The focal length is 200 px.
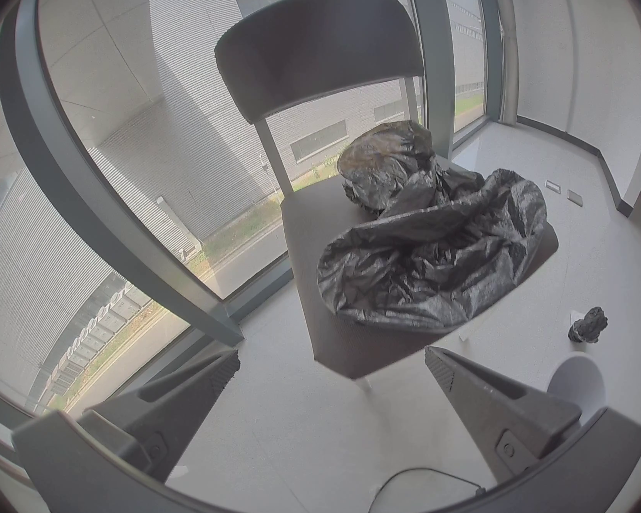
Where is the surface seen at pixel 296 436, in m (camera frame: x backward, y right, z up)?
(-0.451, -0.070, -0.516)

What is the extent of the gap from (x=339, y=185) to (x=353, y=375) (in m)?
0.324

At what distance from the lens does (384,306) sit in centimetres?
18.2

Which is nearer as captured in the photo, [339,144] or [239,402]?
[239,402]

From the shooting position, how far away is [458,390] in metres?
0.060

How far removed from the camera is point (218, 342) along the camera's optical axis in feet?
2.318

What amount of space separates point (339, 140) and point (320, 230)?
1.977 feet

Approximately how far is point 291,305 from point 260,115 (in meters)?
0.622

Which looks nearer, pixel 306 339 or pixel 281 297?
pixel 306 339

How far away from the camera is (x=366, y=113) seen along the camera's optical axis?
727 millimetres

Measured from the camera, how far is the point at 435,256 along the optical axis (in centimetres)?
19.0

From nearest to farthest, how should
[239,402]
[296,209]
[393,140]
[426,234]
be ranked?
[426,234], [393,140], [296,209], [239,402]

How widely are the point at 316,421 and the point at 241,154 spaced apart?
0.814 m

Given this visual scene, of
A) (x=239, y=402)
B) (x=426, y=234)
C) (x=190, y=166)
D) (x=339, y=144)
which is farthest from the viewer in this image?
(x=339, y=144)

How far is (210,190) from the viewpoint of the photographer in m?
0.539

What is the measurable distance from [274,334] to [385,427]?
464 millimetres

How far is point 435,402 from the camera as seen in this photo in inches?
16.47

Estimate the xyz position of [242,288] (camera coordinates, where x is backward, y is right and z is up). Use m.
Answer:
(-0.777, -0.319, -0.129)

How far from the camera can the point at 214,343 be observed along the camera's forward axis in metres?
0.705

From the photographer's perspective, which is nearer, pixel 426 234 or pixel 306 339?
pixel 426 234

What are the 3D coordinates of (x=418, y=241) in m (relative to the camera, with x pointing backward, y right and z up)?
(-0.193, 0.102, 0.015)

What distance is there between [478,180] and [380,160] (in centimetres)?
13.6

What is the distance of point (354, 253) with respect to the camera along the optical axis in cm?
19.3
